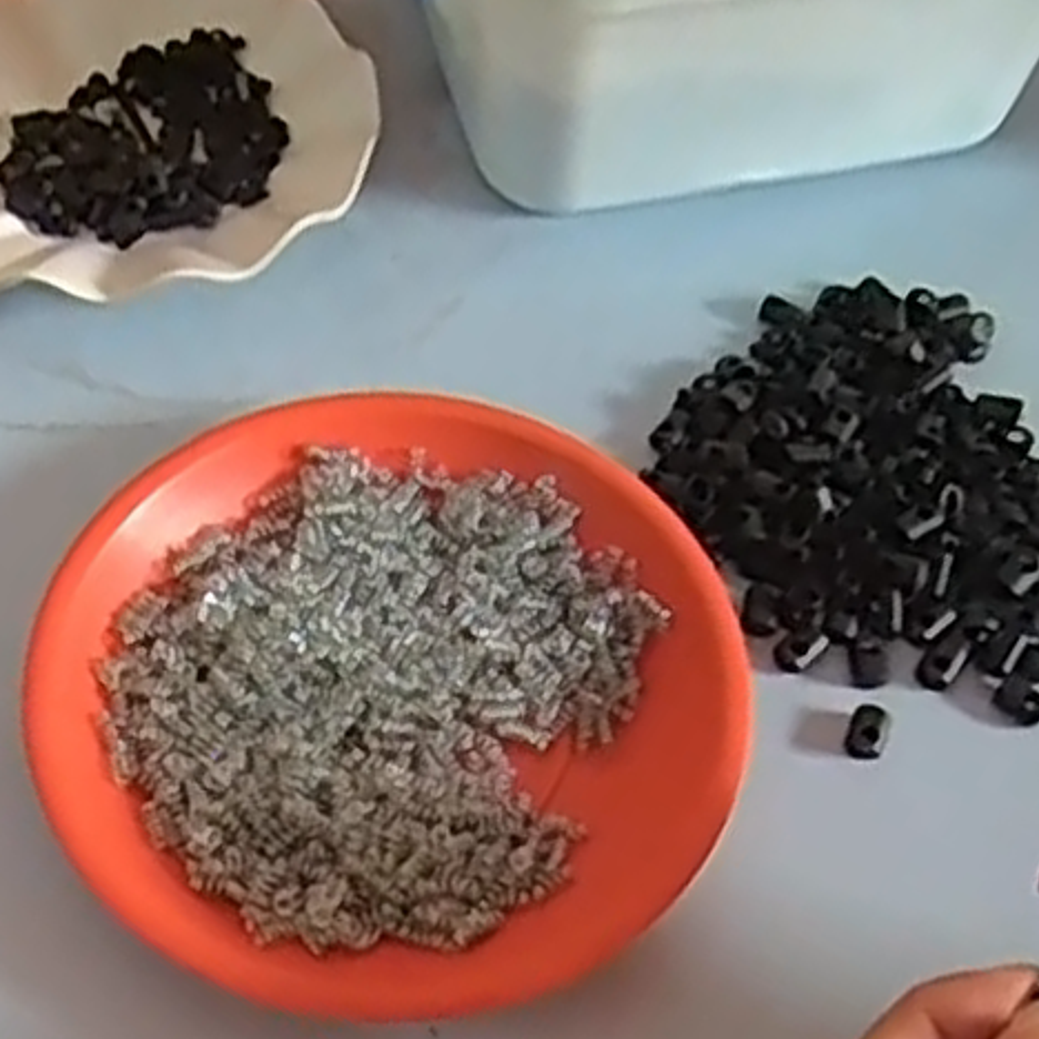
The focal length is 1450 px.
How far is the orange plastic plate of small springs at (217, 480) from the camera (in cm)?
41.6
